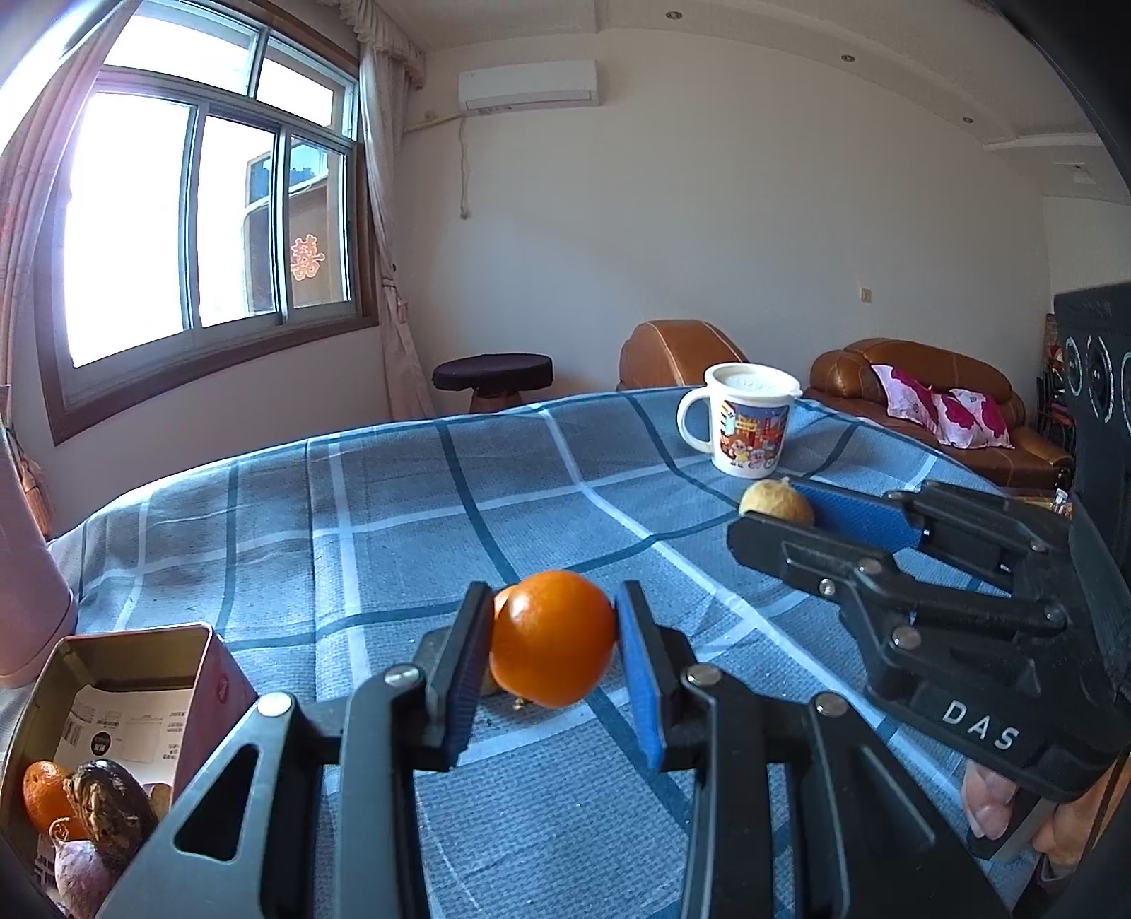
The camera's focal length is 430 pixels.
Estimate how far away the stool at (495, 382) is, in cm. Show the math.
Real span ≈ 56.9 cm
Edge pixels: (436, 386), (553, 379)
Span in pixels = √((553 − 436)² + (386 − 379)²) = 117 px
Depth = focal length × real span / span in pixels = 430 × 56.9 / 117 = 209.1 cm
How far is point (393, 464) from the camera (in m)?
0.361
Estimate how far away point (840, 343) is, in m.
2.198
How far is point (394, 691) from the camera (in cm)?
7.2
